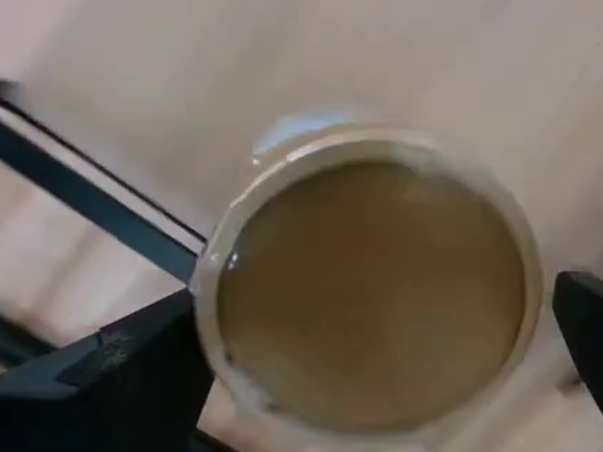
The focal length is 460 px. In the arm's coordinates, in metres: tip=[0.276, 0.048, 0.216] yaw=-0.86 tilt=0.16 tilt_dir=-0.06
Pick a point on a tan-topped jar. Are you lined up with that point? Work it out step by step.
Tan-topped jar: pixel (372, 290)
Spot straight below the gripper: (388, 290)
Error right in the image ≈ -0.006 m
Error up in the image ≈ 0.007 m
Image right, in the arm's axes = (cos(yaw), sin(yaw)) = (cos(-0.86), sin(-0.86)) = (0.652, -0.758)
Image up, in the arm's axes = (-sin(yaw), cos(yaw)) = (0.758, 0.652)
Move = error right × image right + error up × image up = -0.006 × (0.652, -0.758) + 0.007 × (0.758, 0.652) = (0.001, 0.009) m
New position = tip + move = (0.276, 0.048) + (0.001, 0.009) = (0.277, 0.057) m
Distance to move = √(0.001² + 0.009²) = 0.009 m
Lined up (within 0.02 m)? 0.009 < 0.02, so yes
